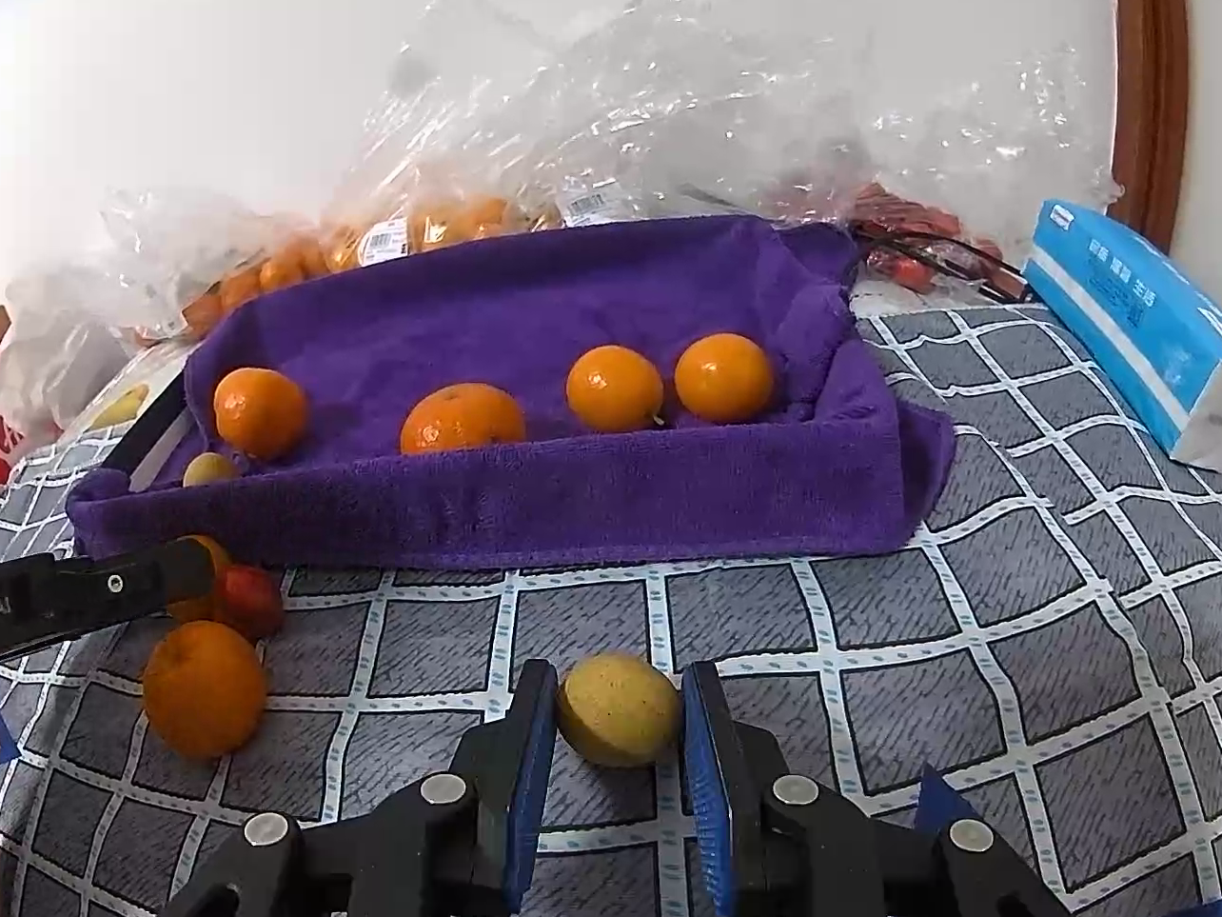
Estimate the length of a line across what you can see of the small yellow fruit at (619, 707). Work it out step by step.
Real span ≈ 2.3 cm
Opposite edges: (619, 652), (619, 766)
Span in the image = 766 - 652 = 114 px
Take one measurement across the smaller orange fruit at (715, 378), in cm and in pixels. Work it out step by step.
Real span ≈ 3.4 cm
Opposite edges: (674, 378), (774, 378)
Span in the image = 774 - 674 = 100 px
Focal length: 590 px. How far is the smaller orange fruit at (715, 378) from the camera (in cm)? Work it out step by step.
Distance = focal length × real span / span in the image = 590 × 3.4 / 100 = 20.1 cm
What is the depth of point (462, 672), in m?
0.150
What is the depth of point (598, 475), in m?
0.156
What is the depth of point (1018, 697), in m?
0.116
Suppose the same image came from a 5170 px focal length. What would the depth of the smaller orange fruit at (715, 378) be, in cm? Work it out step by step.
Distance = focal length × real span / span in the image = 5170 × 3.4 / 100 = 175.8 cm
